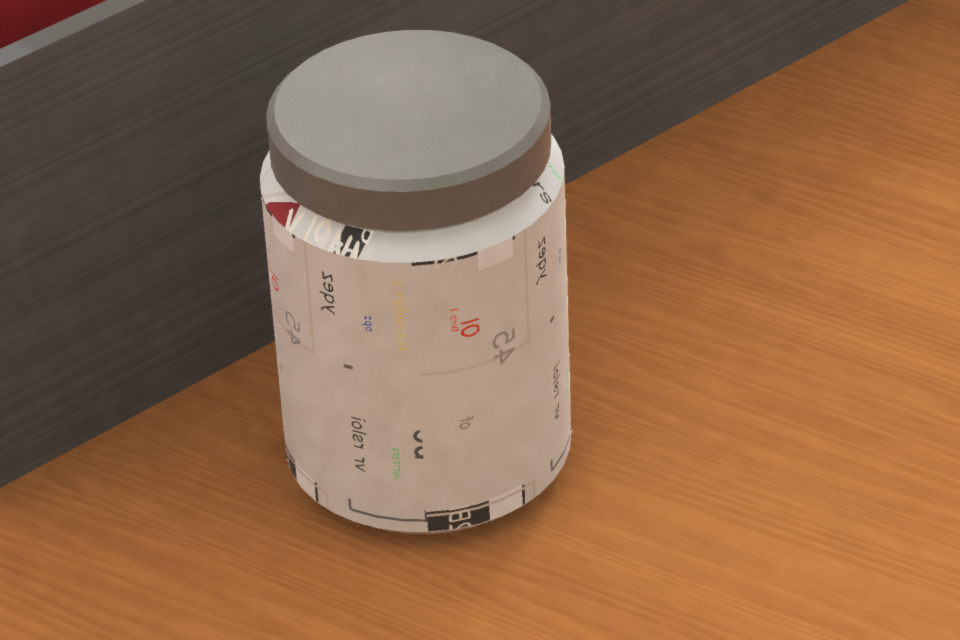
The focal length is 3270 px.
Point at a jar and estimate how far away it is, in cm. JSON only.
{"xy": [418, 280], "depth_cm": 76.0}
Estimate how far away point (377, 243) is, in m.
0.758
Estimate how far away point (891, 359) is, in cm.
86.4
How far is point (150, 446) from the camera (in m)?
0.847
